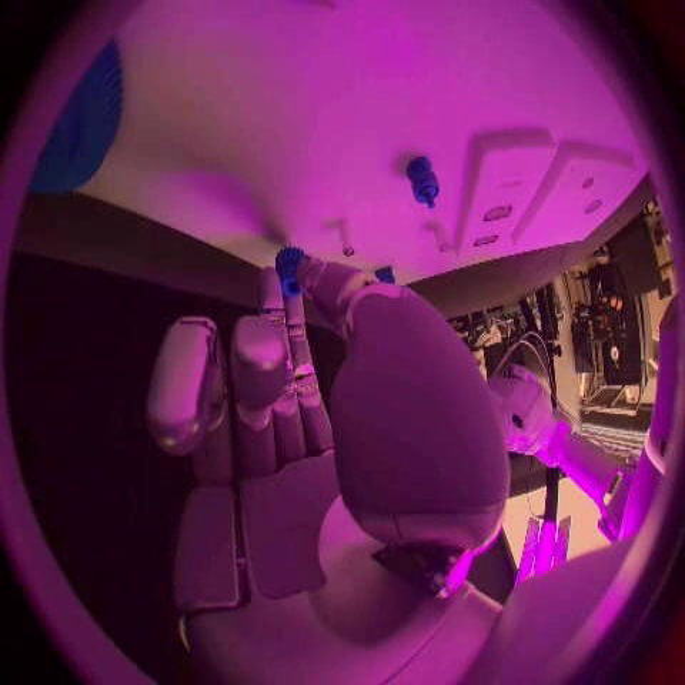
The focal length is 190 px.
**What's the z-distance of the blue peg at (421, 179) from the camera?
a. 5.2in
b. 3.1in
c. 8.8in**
b

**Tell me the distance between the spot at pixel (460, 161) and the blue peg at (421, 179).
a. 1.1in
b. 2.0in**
a

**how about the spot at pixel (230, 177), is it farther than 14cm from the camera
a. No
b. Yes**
a

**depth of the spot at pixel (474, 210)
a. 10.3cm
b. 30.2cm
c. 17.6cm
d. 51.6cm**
a

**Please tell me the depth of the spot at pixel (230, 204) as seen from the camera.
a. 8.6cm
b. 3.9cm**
a

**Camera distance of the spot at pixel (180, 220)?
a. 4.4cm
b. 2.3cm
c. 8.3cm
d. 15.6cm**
c

